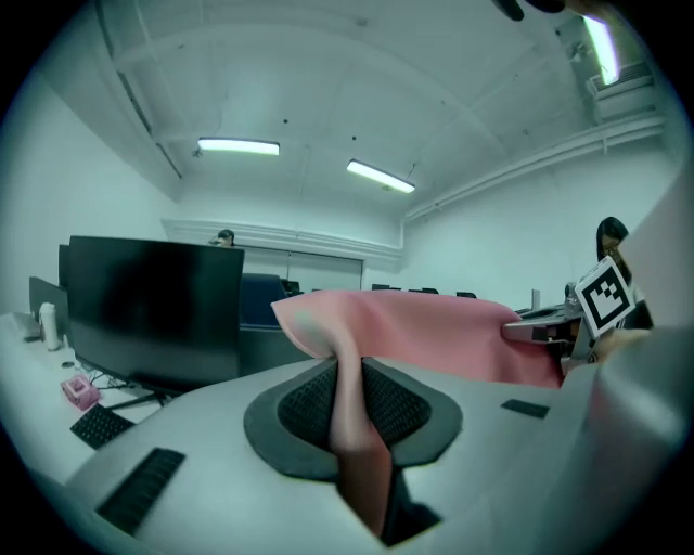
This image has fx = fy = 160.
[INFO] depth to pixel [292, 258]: 3.50 m
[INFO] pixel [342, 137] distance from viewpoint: 2.10 m
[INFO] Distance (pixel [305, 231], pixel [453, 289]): 2.95 m
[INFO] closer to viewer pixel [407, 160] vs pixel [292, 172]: Pixel [407, 160]
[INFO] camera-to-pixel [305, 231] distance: 2.89 m
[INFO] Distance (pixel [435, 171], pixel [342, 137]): 1.84 m
